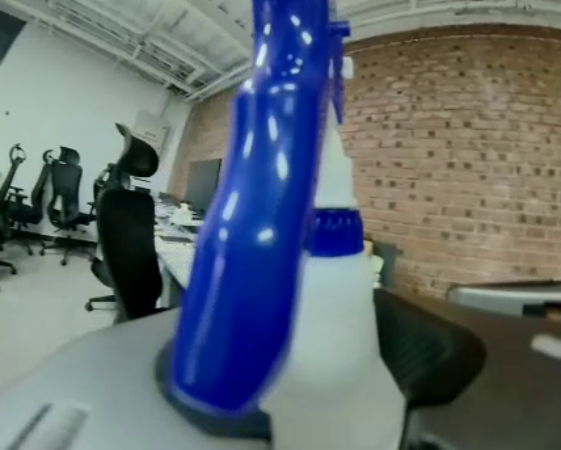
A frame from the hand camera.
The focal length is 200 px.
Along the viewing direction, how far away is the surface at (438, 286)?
around 726 mm
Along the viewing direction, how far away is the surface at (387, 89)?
around 888 mm
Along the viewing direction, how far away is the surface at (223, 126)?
around 1913 mm
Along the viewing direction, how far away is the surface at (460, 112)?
around 639 mm
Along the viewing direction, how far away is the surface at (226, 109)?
around 1934 mm
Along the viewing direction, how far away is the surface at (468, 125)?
around 622 mm
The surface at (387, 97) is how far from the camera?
around 890 mm
